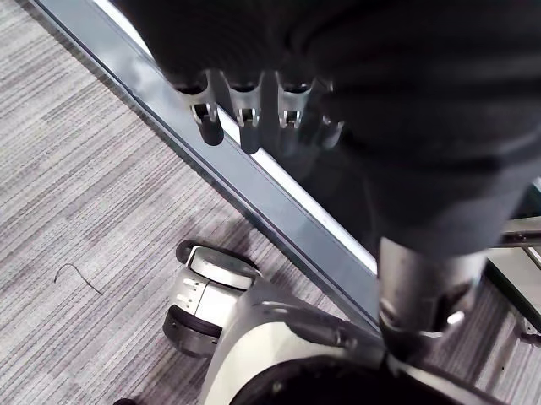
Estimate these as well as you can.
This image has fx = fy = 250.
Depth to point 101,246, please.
0.535 m.

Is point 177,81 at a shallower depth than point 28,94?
Yep.

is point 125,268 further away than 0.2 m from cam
Yep.

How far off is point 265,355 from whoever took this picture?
0.115 m.

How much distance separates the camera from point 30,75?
0.551 m.

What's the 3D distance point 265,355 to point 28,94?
0.752 m.

